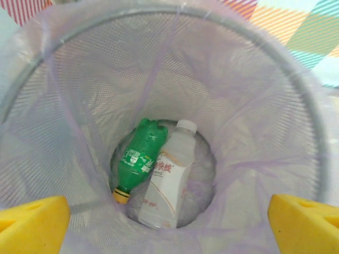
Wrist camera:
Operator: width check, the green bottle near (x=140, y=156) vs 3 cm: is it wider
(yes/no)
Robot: Yes
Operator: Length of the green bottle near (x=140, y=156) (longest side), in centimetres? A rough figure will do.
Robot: 16 cm
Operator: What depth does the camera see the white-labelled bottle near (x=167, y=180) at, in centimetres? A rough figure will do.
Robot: 38 cm
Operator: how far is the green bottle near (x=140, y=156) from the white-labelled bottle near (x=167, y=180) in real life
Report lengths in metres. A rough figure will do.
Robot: 0.07 m
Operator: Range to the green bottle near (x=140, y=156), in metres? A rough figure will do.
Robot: 0.40 m
